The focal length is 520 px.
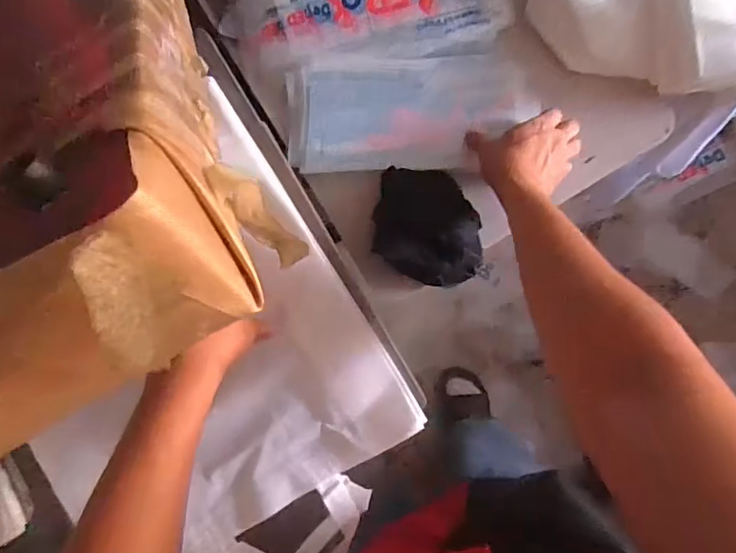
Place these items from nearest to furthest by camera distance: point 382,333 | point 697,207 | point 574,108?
point 382,333
point 574,108
point 697,207

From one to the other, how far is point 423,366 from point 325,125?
0.851 meters

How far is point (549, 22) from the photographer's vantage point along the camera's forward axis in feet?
1.928

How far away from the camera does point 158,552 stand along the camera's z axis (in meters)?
0.317

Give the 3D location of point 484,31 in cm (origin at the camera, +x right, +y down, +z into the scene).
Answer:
(13.2, -27.9, 59.5)

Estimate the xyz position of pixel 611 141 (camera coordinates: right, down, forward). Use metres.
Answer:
(0.279, -0.154, 0.598)

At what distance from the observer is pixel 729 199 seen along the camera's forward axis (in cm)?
121.8

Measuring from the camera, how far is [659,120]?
0.589m

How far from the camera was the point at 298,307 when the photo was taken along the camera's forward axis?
510 mm

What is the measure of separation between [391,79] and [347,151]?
0.320 feet

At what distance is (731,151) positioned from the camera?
1297 millimetres

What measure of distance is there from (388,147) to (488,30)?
17.1 cm

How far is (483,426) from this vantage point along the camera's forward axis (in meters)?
0.879

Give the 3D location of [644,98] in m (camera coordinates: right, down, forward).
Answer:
(0.308, -0.198, 0.583)

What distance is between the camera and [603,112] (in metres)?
0.590

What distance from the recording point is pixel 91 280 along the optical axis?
9.8cm

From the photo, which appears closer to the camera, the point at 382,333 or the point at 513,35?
the point at 382,333

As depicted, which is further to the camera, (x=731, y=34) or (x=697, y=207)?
(x=697, y=207)

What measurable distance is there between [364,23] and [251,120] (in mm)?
205

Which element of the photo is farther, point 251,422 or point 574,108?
point 574,108

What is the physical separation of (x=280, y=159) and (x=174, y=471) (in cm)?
30.0

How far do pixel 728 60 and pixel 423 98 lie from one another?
1.020 feet

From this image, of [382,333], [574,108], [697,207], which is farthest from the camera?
[697,207]
